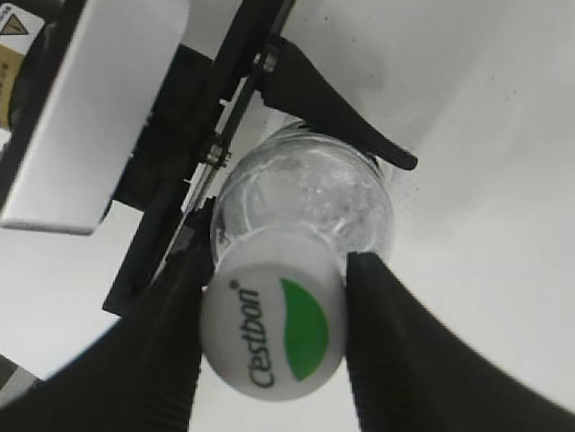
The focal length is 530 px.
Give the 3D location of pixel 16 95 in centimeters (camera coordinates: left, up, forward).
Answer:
(9.2, 4.1, 18.1)

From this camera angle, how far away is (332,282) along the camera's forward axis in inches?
4.20

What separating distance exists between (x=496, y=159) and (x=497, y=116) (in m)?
0.020

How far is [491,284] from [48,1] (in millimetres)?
234

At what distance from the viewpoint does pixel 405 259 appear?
280 millimetres

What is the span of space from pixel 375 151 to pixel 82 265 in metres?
0.196

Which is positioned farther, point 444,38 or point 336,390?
point 336,390

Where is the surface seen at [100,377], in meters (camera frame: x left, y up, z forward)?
(0.025, -0.022, 0.074)

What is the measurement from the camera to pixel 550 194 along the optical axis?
0.844 ft

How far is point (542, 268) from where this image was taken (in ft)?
0.881

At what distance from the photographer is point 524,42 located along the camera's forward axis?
0.239 metres

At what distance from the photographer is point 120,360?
0.256 feet

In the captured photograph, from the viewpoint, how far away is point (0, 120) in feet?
0.619

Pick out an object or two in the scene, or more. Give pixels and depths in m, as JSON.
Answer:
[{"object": "cap", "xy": [272, 322], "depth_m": 0.103}]

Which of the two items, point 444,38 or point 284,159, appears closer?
point 284,159

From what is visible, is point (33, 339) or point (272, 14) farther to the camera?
point (33, 339)

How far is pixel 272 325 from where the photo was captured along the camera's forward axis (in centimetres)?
10.3
